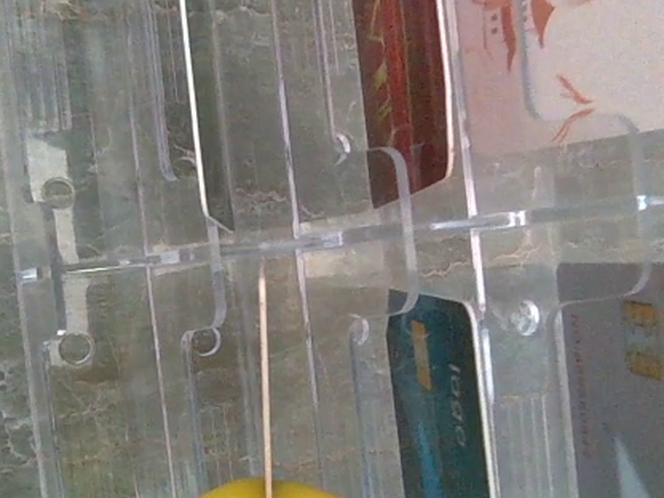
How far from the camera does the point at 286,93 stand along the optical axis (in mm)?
174

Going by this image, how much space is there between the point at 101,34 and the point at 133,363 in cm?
8.1

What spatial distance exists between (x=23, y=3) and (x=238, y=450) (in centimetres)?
12.2

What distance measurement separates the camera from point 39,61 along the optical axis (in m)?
0.143

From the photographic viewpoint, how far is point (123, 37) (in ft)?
0.502

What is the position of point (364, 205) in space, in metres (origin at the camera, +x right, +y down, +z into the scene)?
(0.009, -0.013, 0.184)

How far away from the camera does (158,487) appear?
5.90 inches

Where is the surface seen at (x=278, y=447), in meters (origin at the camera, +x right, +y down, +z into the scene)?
(-0.014, 0.054, 0.165)

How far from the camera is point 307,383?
0.562 ft

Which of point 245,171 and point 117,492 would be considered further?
point 245,171

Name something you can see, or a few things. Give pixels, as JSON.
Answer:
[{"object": "pink card", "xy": [650, 10]}, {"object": "red card", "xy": [395, 42]}, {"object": "clear slotted rack", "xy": [123, 217]}]

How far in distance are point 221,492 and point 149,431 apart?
0.075 meters

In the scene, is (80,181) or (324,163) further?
(324,163)

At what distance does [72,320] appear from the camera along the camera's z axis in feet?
0.468

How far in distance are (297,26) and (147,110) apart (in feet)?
0.166

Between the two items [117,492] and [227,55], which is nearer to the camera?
[117,492]

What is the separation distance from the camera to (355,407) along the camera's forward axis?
17.9 centimetres

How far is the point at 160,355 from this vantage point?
15.2cm
